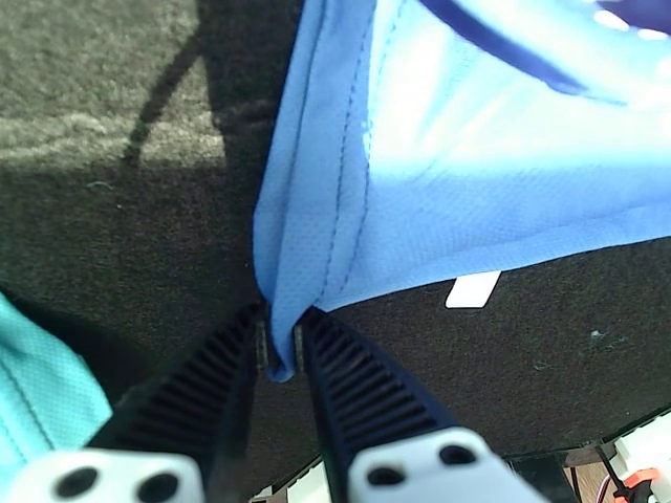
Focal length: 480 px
How much farther away does the spot at column 88, row 396 sit than the spot at column 199, row 128? Measure in m. A rough figure will do.
=> 0.03
From where this photo was taken, how far away is the blue shirt at pixel column 440, row 157? Measure in m. A rough figure will do.
=> 0.14
Can you tell if the spot at column 182, row 151 is closer to the camera than the spot at column 106, row 283? Return a boolean.
=> True
